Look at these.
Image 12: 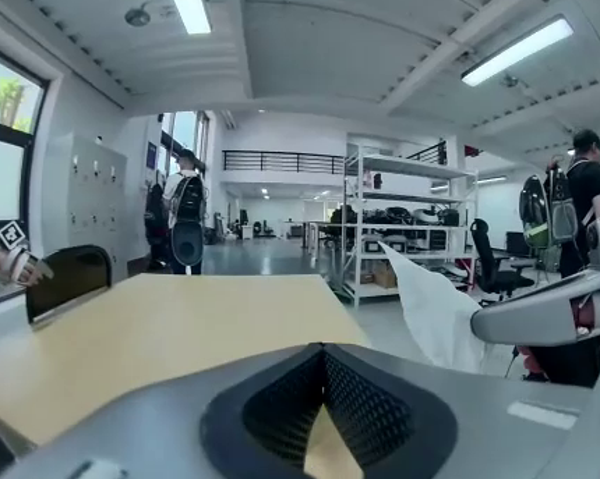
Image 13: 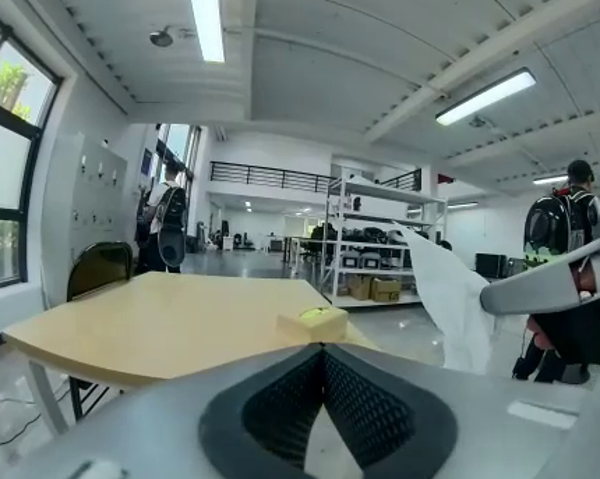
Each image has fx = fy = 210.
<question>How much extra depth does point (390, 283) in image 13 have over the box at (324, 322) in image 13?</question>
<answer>Roughly 7.2 feet.</answer>
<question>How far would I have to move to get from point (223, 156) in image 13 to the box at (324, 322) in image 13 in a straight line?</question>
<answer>About 17.3 feet apart.</answer>
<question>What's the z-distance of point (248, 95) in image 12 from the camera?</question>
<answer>Its depth is about 7.6 feet.</answer>
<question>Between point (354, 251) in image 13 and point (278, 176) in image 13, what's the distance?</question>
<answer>approx 10.3 feet</answer>
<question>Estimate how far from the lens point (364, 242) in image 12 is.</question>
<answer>About 8.0 feet.</answer>
